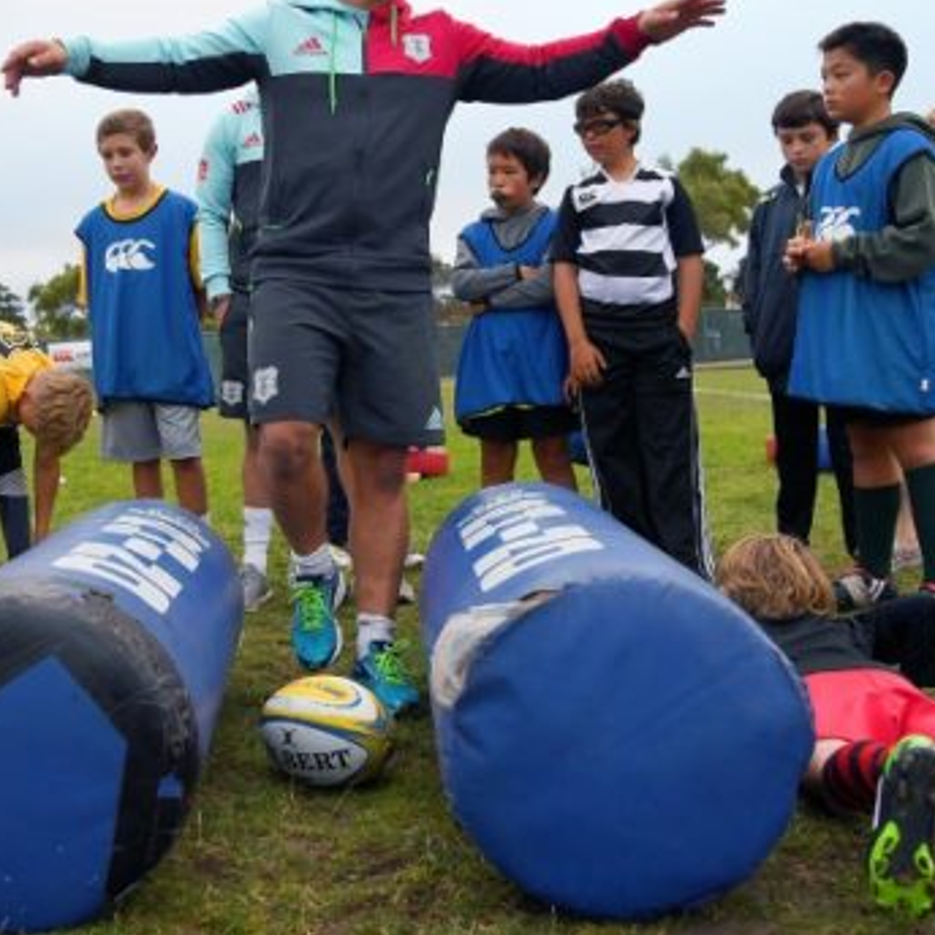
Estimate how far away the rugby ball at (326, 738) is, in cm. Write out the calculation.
Opposite edges: (259, 731), (393, 731)
True size ≈ 33.0 cm
Size in pixels = 393 - 259 = 134 px
Focal length ≈ 1390 px
Depth = focal length × true size / size in pixels = 1390 × 33.0 / 134 = 342.3 cm
